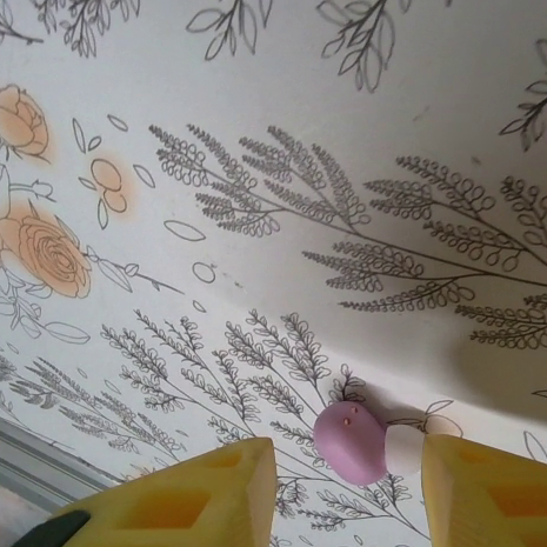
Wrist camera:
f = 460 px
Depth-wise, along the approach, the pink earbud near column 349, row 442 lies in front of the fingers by 0.01 m.
